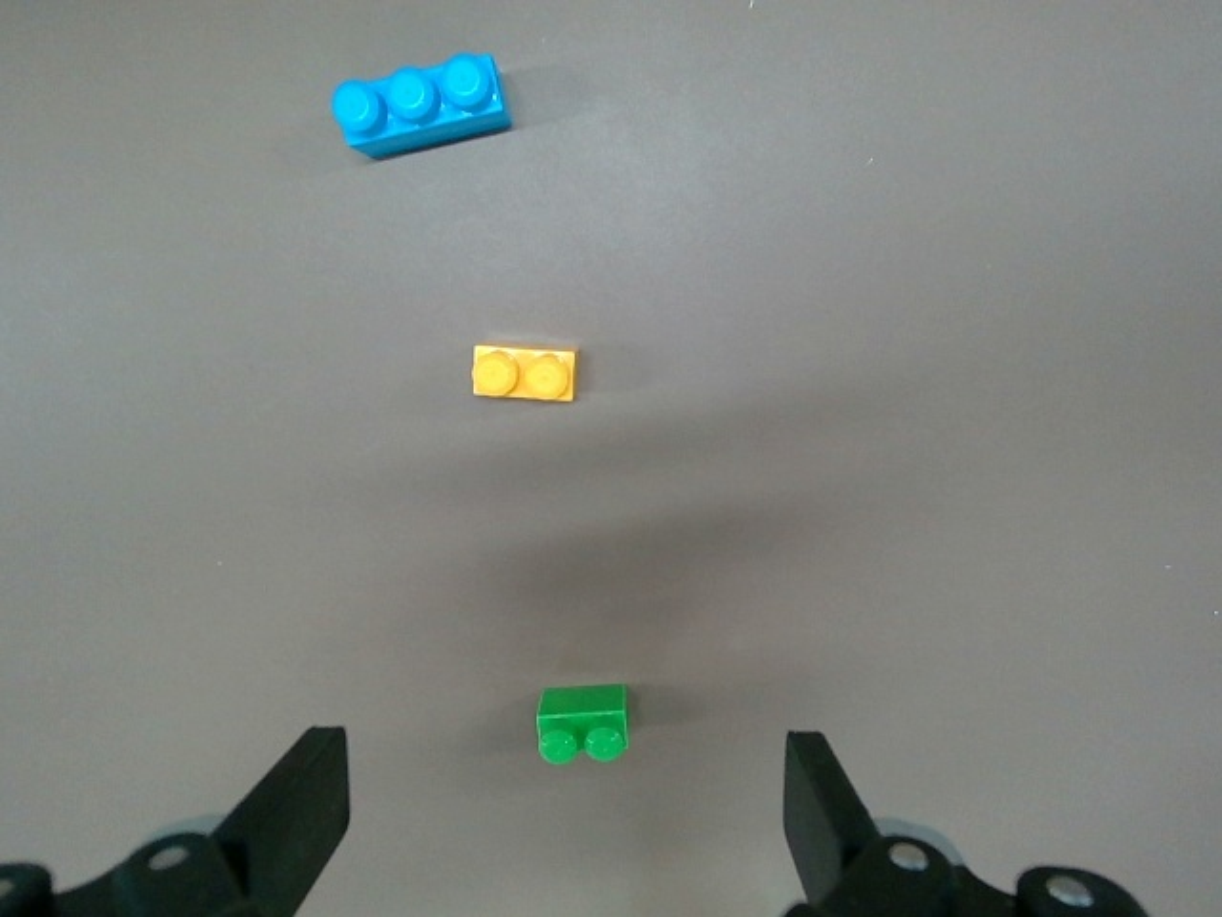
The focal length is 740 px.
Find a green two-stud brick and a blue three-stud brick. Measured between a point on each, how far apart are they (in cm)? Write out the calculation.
Green two-stud brick: pixel (579, 717), depth ≈ 51.6 cm
Blue three-stud brick: pixel (422, 106), depth ≈ 41.0 cm
Gap across the image ≈ 38.5 cm
Depth gap = 51.6 - 41.0 = 10.6 cm
Total distance = √(gap across the image² + depth gap²) = √(38.5² + 10.6²) = 39.9 cm
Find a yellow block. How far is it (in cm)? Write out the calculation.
Pixel: (503, 371)
Edges: (472, 370), (575, 376)
Apparent size = √((575 - 472)² + (376 - 370)²) = 103 px
Physical size ≈ 6.3 cm
Distance from the camera = focal length × physical size / apparent size = 740 × 6.3 / 103 = 45.3 cm
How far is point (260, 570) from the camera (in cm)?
52.9
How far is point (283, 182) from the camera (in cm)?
46.7
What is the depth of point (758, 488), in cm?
51.5
